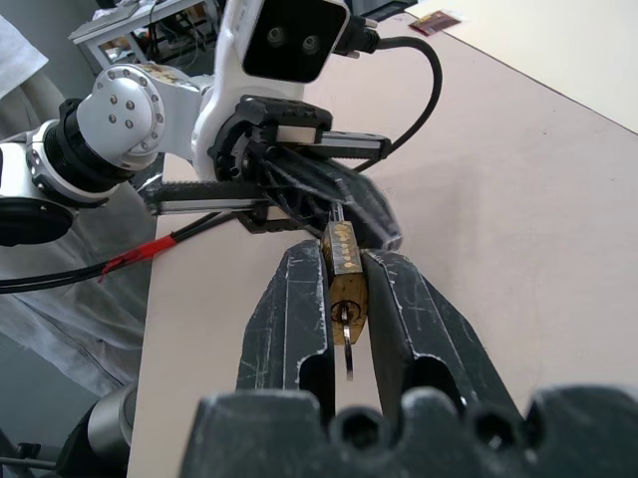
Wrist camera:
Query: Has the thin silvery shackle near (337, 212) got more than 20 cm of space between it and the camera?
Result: no
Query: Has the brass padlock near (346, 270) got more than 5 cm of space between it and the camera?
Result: yes
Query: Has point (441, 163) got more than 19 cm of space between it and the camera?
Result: yes
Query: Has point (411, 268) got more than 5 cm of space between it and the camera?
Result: yes
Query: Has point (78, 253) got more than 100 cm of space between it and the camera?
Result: no
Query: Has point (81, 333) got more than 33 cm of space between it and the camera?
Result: yes
